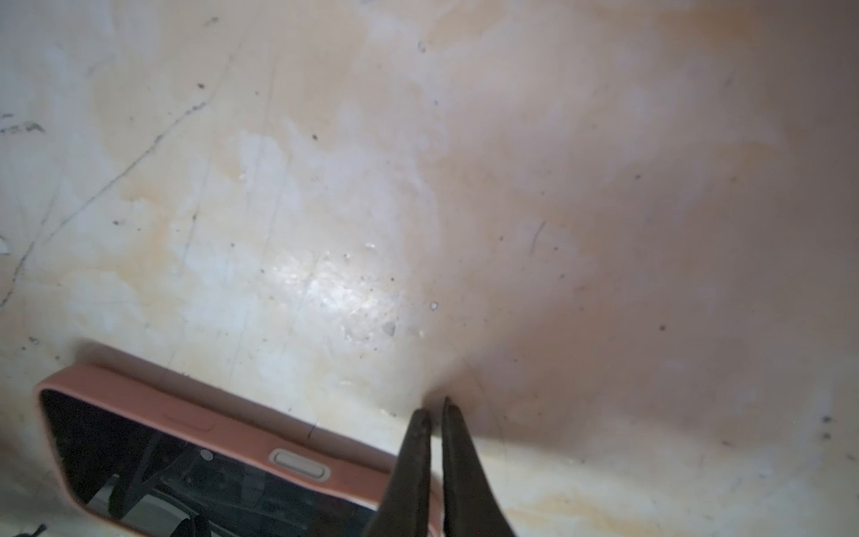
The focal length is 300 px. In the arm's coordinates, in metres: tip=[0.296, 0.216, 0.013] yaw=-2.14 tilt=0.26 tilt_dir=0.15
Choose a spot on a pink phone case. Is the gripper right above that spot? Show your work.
Pink phone case: at (338, 478)
Spot straight below the gripper: (433, 425)
Gap right in the picture ≈ -0.032 m
Gap up in the picture ≈ -0.019 m
Picture right, in the arm's axes = (cos(yaw), sin(yaw)) = (cos(-2.14), sin(-2.14)) = (-0.539, -0.842)
Picture up, in the arm's axes = (-sin(yaw), cos(yaw)) = (0.842, -0.539)
Move = gap right * picture right + gap up * picture up = -0.032 * (-0.539, -0.842) + (-0.019) * (0.842, -0.539) = (0.001, 0.037) m
Goal = tip + move = (0.296, 0.216) + (0.001, 0.037) = (0.297, 0.253) m
Distance to move = sqrt(0.001^2 + 0.037^2) = 0.037 m
Lined up (within 0.02 m)? 0.037 >= 0.02, so no
